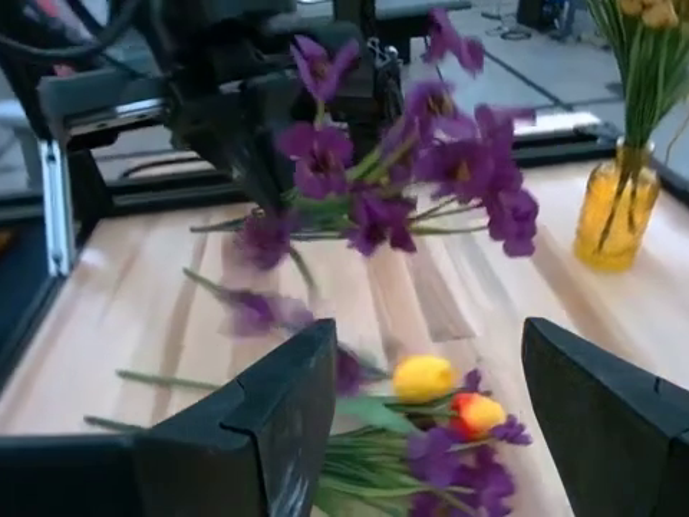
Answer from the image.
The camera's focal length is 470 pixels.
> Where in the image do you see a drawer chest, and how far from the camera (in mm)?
drawer chest not visible
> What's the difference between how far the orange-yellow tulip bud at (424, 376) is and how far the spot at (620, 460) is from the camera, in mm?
282
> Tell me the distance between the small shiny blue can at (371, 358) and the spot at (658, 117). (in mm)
no small shiny blue can visible
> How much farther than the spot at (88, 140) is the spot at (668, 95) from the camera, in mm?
112
